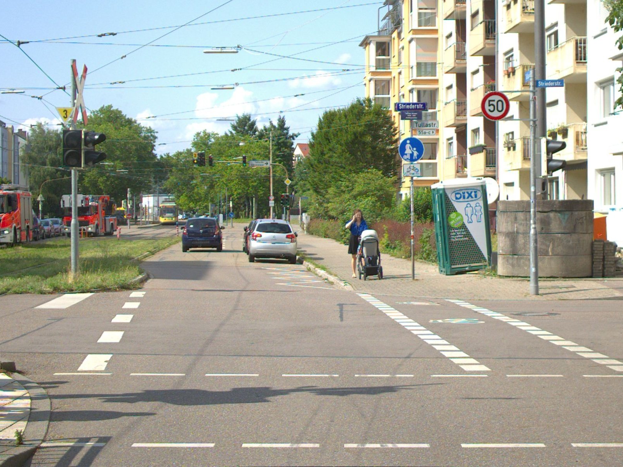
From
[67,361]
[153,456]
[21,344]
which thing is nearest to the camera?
[153,456]

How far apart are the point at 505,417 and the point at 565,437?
2.92ft

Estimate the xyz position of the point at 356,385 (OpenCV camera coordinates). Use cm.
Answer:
(39, 133, 1173)

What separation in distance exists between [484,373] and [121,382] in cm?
344

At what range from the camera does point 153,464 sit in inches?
313

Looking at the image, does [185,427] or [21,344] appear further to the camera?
[21,344]

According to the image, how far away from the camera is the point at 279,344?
615 inches

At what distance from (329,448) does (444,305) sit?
14.6m

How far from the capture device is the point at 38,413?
9966mm

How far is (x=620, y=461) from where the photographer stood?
8030 millimetres

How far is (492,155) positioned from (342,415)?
50193 mm

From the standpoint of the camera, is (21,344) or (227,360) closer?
(227,360)

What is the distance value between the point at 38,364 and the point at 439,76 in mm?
63202

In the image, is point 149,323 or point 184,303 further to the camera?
point 184,303

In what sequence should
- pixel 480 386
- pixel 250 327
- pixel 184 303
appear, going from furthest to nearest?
1. pixel 184 303
2. pixel 250 327
3. pixel 480 386

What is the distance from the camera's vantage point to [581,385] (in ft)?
38.8

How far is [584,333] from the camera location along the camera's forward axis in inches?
689

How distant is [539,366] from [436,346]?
2.17m

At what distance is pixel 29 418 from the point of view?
32.2ft

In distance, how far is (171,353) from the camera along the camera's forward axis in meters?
14.5

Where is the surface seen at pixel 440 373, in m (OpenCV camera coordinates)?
(1.25, 1.34, 12.86)

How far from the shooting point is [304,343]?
15812 millimetres

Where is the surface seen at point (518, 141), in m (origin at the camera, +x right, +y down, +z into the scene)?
(8.20, -3.63, 52.86)
